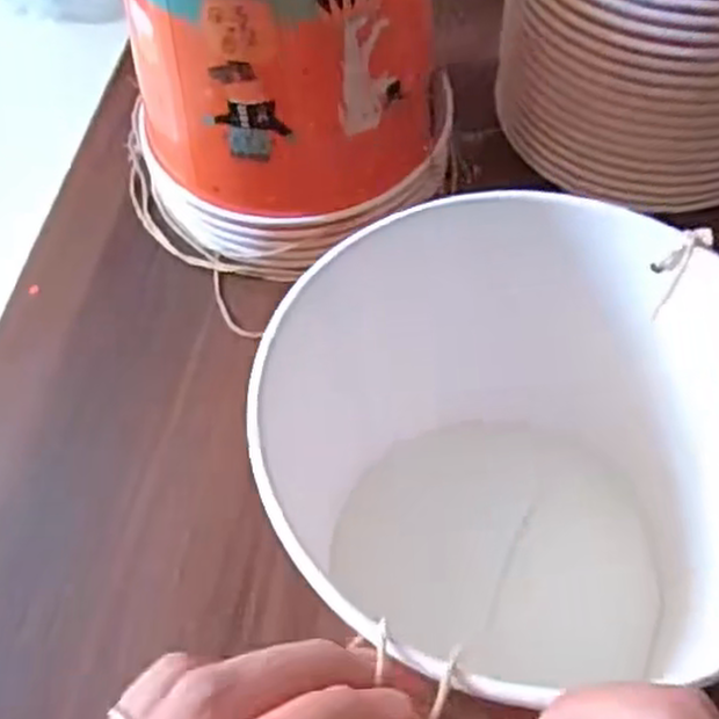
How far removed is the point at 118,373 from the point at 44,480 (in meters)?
0.061

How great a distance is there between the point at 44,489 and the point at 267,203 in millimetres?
167

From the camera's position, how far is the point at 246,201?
1.340 feet

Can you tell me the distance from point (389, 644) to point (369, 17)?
248mm

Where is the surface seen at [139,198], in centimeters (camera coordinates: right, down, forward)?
(-12.2, -8.9, 47.4)

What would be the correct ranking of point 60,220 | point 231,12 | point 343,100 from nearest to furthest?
point 231,12 → point 343,100 → point 60,220

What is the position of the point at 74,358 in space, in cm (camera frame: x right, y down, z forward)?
(-14.3, -0.1, 43.2)

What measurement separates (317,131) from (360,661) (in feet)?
0.784

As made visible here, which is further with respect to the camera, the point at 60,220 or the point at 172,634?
the point at 60,220

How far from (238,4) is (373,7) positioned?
5.6cm

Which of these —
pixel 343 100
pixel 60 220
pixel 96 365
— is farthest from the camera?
pixel 60 220

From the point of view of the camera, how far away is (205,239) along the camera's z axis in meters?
0.456

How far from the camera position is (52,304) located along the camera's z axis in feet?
1.466

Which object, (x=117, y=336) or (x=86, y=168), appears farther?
(x=86, y=168)

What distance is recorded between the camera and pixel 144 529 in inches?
15.42

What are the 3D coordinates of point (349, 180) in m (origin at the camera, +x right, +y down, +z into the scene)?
(-0.005, -0.083, 0.397)

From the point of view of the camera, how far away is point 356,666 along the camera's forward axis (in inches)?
8.03

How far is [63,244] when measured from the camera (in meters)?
0.465

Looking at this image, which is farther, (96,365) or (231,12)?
(96,365)

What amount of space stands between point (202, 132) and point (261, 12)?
0.075m

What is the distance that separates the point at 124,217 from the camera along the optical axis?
0.471 meters

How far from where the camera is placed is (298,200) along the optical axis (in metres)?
0.402

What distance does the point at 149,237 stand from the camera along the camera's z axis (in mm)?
462
